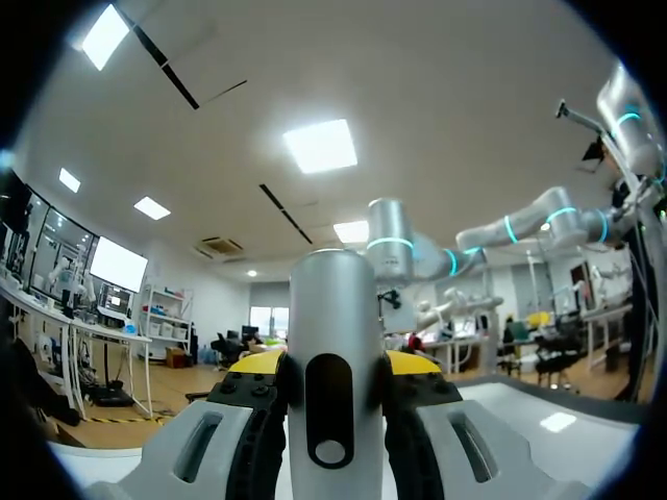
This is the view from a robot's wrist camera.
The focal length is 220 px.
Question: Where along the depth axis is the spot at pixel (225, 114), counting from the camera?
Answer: Roughly 1.49 m

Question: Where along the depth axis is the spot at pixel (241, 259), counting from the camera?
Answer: Roughly 4.67 m

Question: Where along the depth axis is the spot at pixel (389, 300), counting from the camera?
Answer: Roughly 0.37 m

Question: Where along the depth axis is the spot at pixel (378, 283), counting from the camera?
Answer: Roughly 0.42 m

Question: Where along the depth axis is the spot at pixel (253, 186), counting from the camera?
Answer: Roughly 2.52 m

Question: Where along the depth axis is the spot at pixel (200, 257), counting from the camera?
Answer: Roughly 4.60 m

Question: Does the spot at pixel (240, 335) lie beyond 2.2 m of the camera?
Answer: Yep

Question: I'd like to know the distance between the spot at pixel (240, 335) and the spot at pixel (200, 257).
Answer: Roughly 2.34 m

